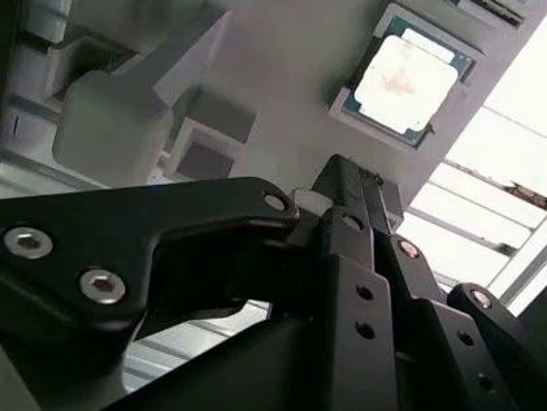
### Point column 166, row 295 — depth?
4.1 inches

### Point column 256, row 185 — depth?
4.7 inches

### Point column 239, row 221 — depth?
4.1 inches

### Point column 172, row 4 — depth?
10.5 inches

### Point column 331, row 232 — depth?
4.6 inches

### Point column 255, row 17 — depth?
10.5 inches

